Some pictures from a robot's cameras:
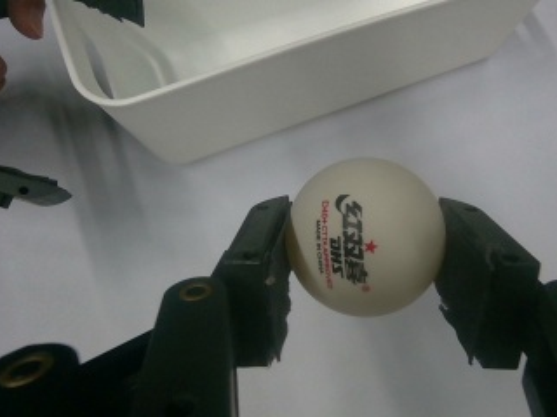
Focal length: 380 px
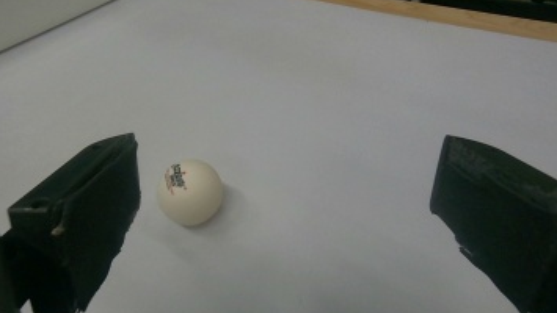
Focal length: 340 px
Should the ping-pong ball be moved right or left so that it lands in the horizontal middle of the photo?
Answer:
Right.
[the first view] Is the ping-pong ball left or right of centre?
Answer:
Right.
